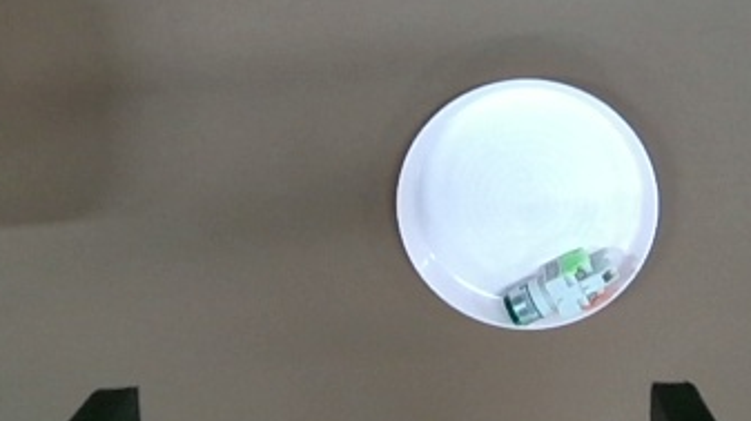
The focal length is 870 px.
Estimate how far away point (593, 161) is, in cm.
61.5
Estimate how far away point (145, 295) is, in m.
0.665
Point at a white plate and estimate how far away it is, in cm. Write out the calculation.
Location: (524, 172)
Opposite edges: (402, 239), (646, 155)
Size in the image = sqrt((646 - 402)^2 + (239 - 155)^2) = 258 px
Actual size: about 18.4 cm
Distance from the camera = focal length * actual size / size in the image = 870 * 18.4 / 258 = 62.0 cm
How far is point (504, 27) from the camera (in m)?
0.608
